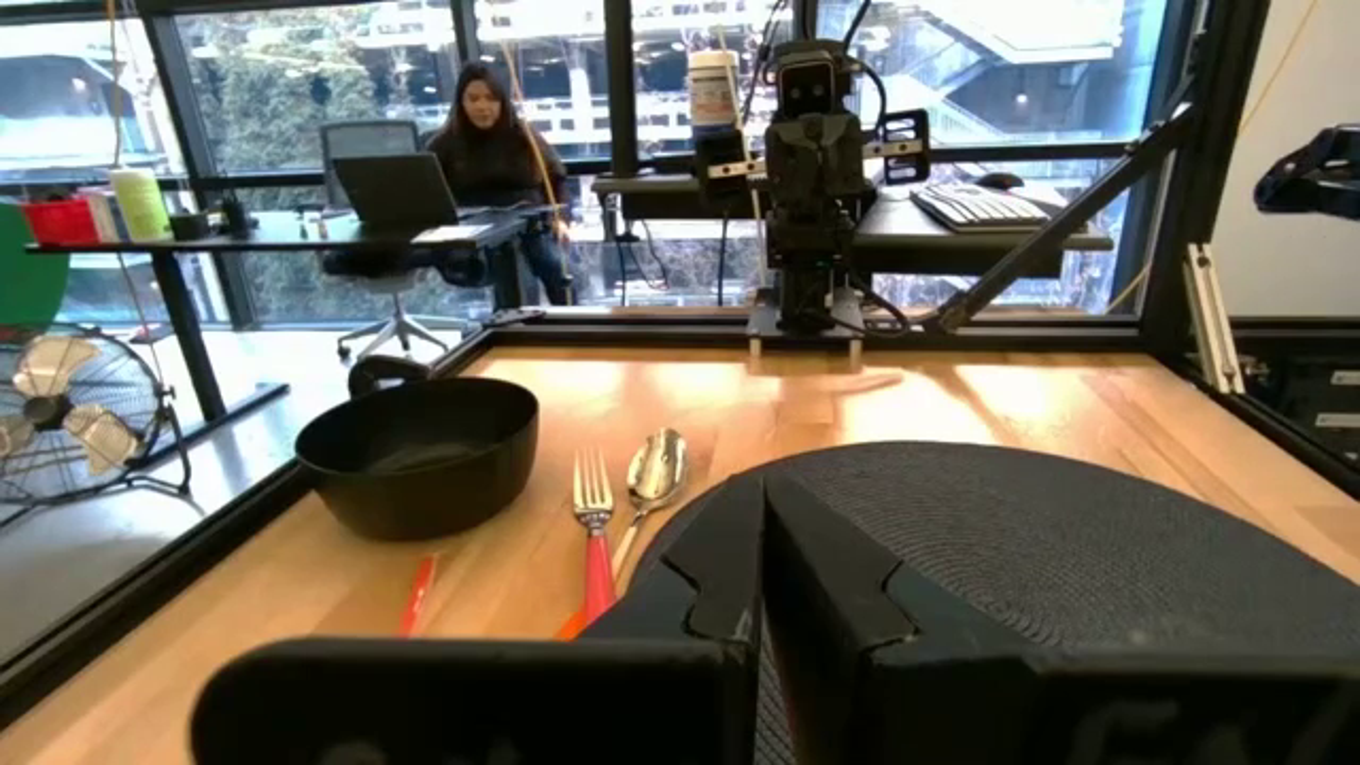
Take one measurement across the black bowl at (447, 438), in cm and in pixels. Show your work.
True size ≈ 13.9 cm
Edge pixels: (317, 486), (536, 432)
Size in the image = sqrt((536 - 317)^2 + (486 - 432)^2) = 226 px
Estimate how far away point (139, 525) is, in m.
2.111
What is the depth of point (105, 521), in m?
2.145
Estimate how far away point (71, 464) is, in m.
2.279
